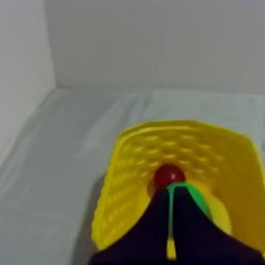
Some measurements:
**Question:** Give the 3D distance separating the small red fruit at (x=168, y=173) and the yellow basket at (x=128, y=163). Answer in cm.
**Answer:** 6.3 cm.

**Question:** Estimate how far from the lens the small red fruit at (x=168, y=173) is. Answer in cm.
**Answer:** 40.7 cm.

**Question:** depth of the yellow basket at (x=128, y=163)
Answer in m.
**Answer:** 0.396 m.

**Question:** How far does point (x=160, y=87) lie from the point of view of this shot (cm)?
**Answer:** 74.4 cm.

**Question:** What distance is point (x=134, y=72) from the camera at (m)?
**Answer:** 0.735 m.

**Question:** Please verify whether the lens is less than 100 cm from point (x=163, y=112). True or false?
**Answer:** True.

